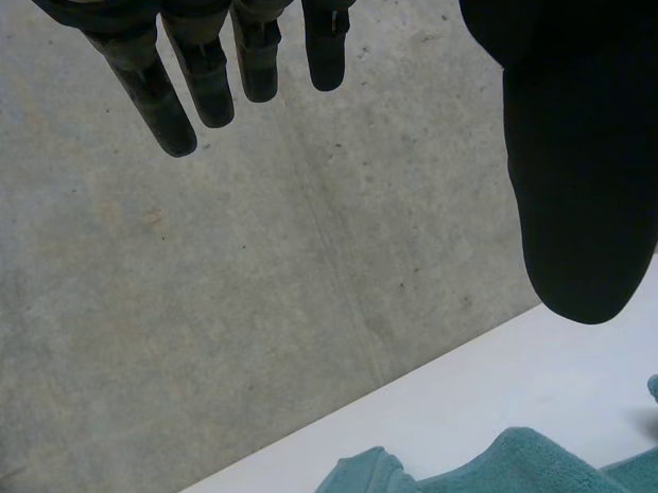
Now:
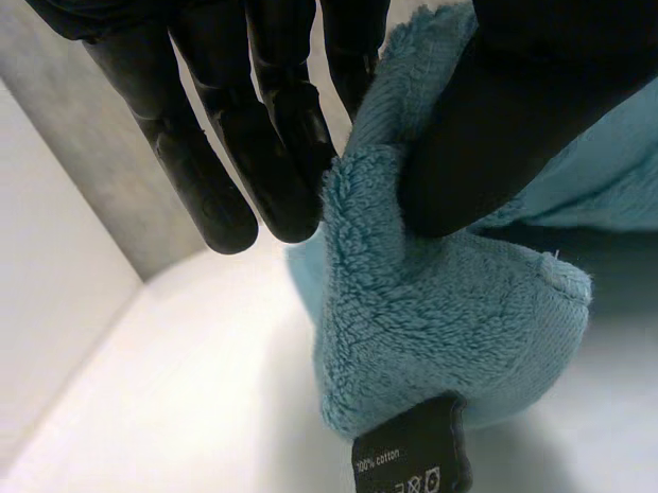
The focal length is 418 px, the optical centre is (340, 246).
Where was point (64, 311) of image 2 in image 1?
out of view
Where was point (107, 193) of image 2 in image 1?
[17, 467]
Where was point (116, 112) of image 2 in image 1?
[50, 384]
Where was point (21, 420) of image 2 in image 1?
out of view
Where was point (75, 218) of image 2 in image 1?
out of view
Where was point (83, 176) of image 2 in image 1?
out of view
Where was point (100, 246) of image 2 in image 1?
out of view
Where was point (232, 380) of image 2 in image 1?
out of view
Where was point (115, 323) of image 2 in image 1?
out of view
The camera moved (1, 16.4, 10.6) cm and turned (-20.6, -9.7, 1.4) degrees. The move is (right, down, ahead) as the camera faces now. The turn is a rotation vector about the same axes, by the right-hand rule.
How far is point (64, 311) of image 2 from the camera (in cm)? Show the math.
In image 1: out of view, so can't triangulate
Depth: about 46.4 cm
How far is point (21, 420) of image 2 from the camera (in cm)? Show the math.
In image 1: out of view, so can't triangulate
Depth: about 35.8 cm
